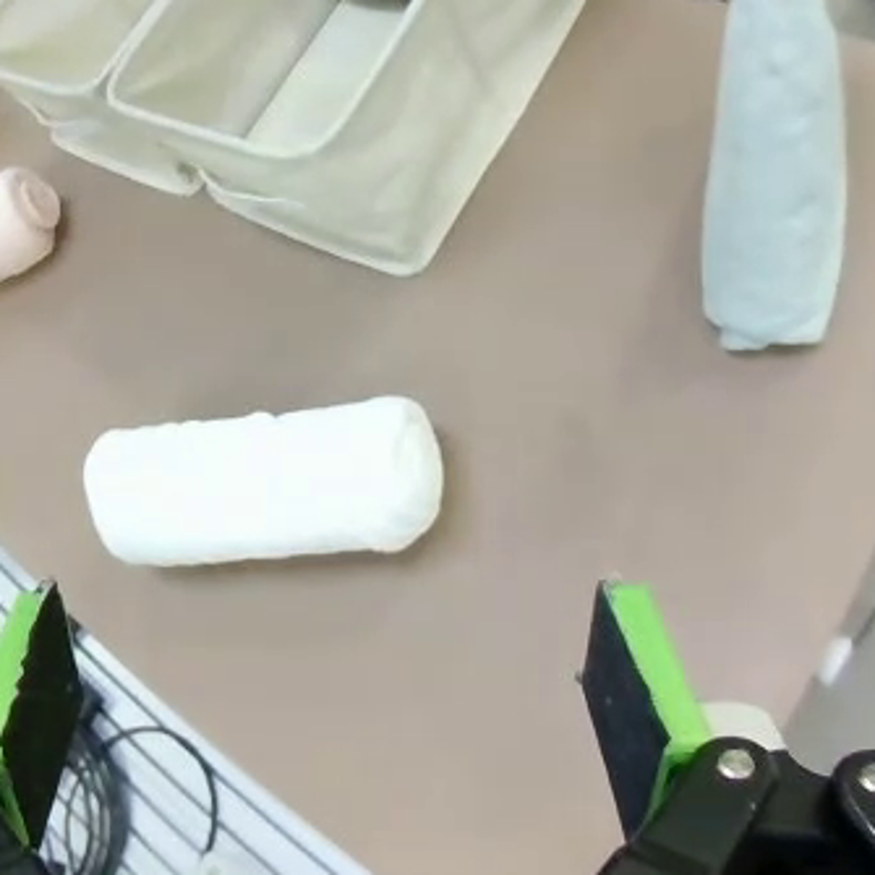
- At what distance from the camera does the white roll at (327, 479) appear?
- Around 50.9 cm.
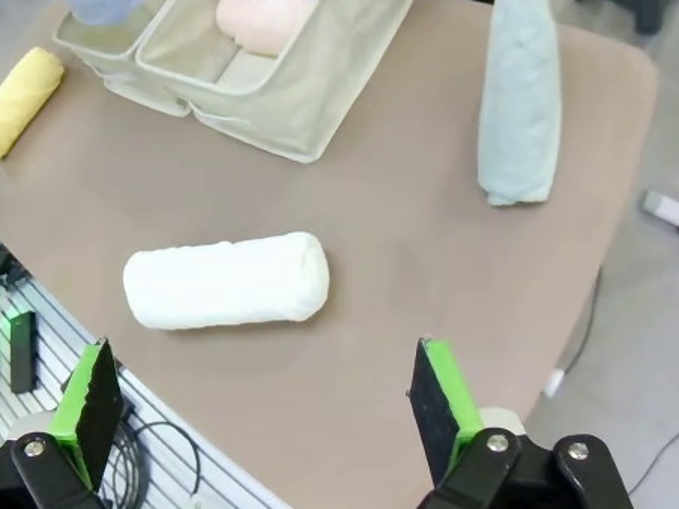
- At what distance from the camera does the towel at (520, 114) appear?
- Around 44.7 cm.
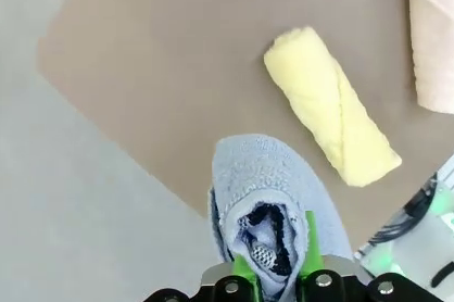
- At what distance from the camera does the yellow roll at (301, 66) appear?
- Around 46.3 cm.
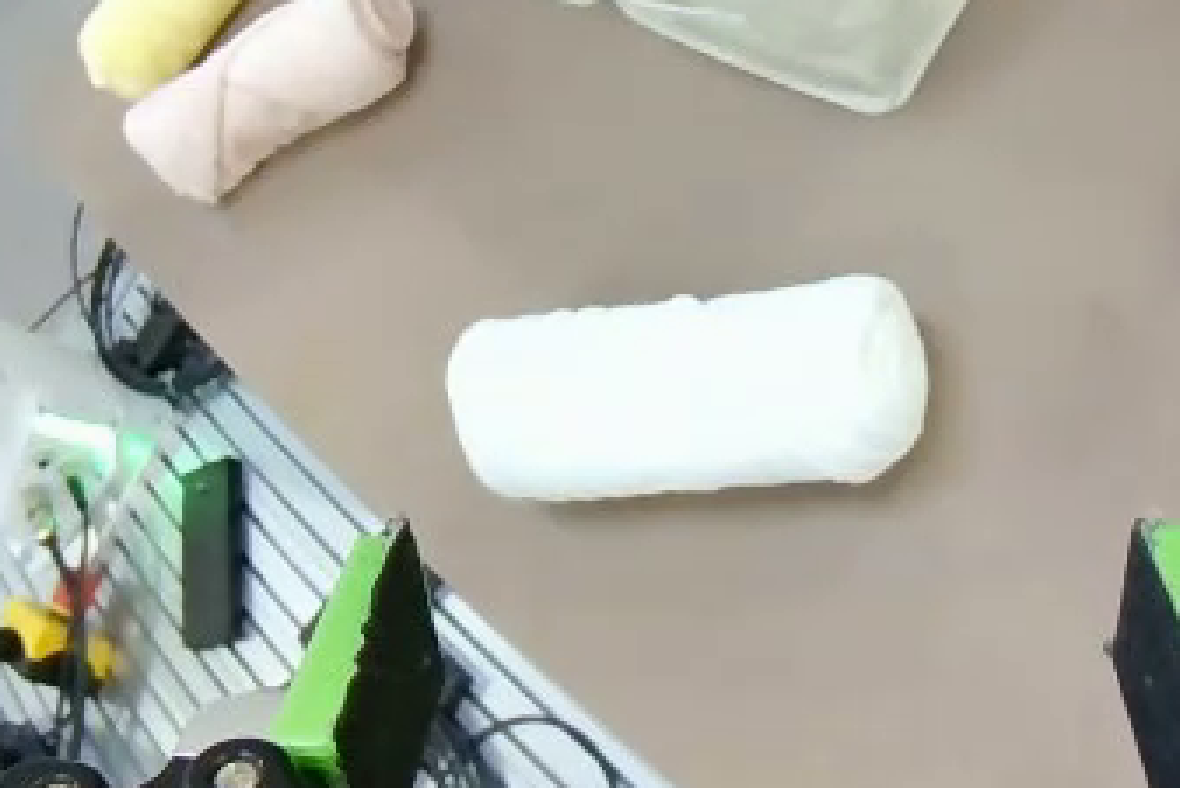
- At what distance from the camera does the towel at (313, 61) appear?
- Around 77.4 cm.
